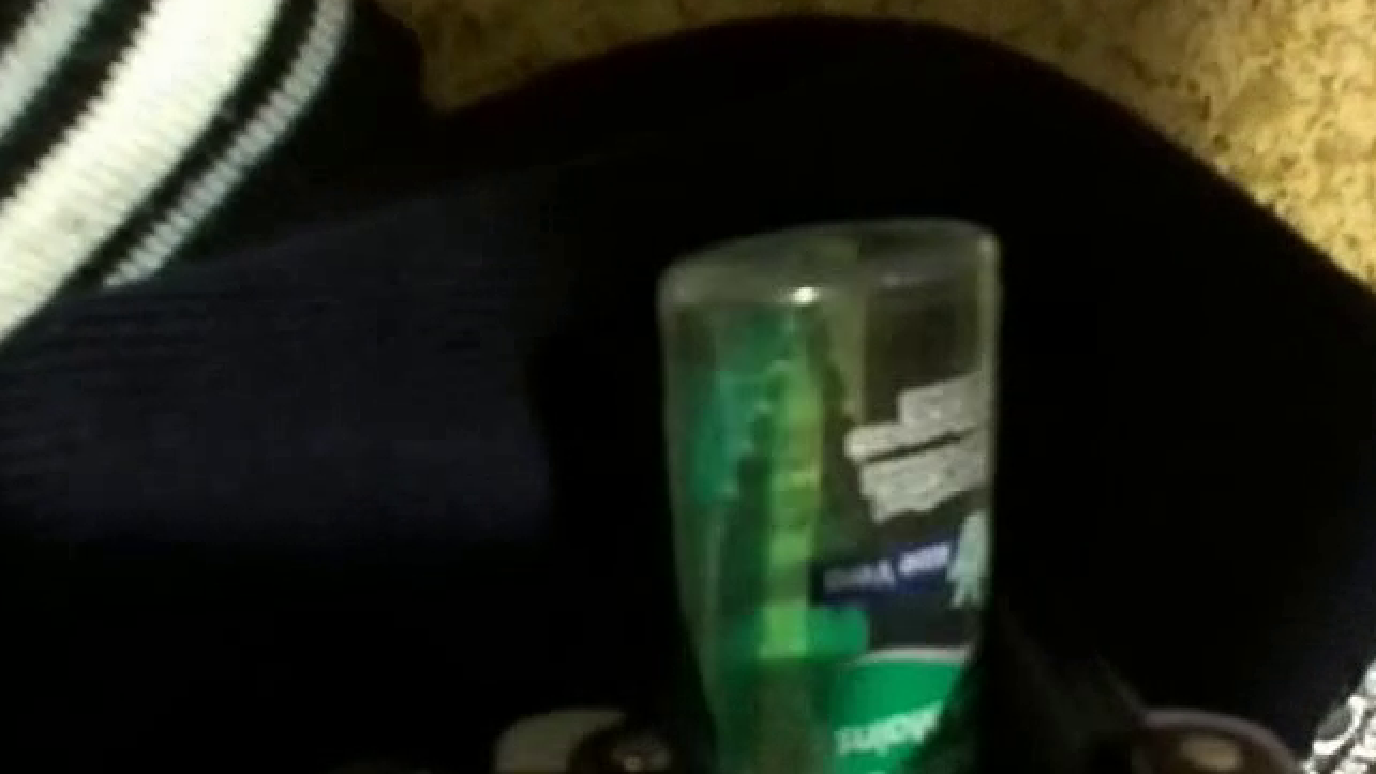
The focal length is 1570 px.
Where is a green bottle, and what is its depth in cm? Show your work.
Position in the image: (815, 485)
Endpoints: (684, 624), (980, 624)
Apparent size = 980 - 684 = 296 px
True size ≈ 2.8 cm
Distance from the camera = focal length × true size / apparent size = 1570 × 2.8 / 296 = 14.9 cm
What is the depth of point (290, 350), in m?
0.176
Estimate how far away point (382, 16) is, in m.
0.203
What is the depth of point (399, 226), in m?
0.174
